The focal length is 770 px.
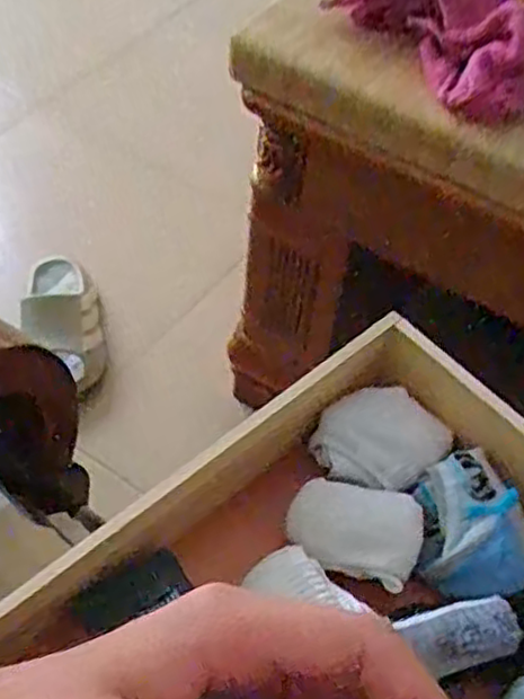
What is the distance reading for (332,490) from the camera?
50.8cm

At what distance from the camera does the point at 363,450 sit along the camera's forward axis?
544 millimetres

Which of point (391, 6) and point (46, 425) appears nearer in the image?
point (46, 425)

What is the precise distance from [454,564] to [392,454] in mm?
94

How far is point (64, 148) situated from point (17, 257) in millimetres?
283

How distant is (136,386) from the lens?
152.2cm

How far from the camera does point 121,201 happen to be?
5.740ft

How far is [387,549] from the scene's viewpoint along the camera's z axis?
483mm

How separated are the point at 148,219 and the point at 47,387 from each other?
1150 mm

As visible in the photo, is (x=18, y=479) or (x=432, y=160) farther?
(x=432, y=160)

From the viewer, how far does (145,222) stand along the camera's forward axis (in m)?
1.729

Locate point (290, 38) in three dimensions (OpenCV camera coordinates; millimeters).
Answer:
(26, -329, 944)

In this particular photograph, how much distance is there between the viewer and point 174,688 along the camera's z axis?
0.209 metres

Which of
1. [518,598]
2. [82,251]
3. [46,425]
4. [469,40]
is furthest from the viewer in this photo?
[82,251]

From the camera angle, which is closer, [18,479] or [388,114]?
[18,479]

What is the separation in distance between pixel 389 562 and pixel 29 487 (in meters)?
0.346

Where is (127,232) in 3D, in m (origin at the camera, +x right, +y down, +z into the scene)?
(-0.294, -0.235, 1.716)

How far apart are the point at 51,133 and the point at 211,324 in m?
0.629

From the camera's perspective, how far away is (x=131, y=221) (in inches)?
68.09

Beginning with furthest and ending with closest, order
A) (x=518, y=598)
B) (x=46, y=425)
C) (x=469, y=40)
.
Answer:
(x=469, y=40), (x=46, y=425), (x=518, y=598)

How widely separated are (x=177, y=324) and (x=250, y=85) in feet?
2.218

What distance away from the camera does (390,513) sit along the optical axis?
1.626 feet

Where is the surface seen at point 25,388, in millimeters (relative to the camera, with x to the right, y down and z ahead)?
(-188, 33, 600)
